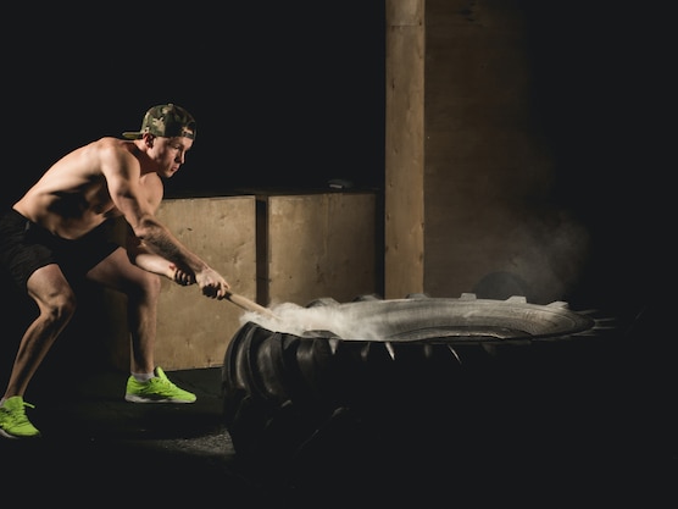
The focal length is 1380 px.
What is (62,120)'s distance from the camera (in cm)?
770

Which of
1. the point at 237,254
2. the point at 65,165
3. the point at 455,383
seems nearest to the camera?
the point at 455,383

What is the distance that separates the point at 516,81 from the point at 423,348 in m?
2.52

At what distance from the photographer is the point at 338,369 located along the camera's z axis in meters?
4.44

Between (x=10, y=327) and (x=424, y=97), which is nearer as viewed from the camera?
(x=424, y=97)

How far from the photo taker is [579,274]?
6670mm

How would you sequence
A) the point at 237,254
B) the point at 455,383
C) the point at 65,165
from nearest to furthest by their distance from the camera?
the point at 455,383, the point at 65,165, the point at 237,254

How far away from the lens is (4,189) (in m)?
7.84

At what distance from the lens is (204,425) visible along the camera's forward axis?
5.81 m

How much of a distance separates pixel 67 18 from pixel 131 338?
203 centimetres

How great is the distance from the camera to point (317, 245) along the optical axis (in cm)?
715

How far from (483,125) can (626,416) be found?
241 cm

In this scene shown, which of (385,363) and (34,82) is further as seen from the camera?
(34,82)

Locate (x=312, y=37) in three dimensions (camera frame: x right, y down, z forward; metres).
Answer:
(-0.16, -1.31, 8.33)

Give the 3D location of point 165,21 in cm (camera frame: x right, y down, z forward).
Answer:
(-100, -134, 789)

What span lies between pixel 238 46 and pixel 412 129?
1.89 m

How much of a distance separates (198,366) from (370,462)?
2741 millimetres

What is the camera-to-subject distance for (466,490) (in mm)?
4376

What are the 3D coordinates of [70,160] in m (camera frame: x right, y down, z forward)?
(-1.16, -0.40, 5.92)

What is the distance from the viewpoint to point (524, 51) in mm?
6581

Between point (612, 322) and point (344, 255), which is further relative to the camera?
point (344, 255)

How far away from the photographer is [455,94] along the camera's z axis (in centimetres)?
655

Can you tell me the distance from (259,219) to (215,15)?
1535mm
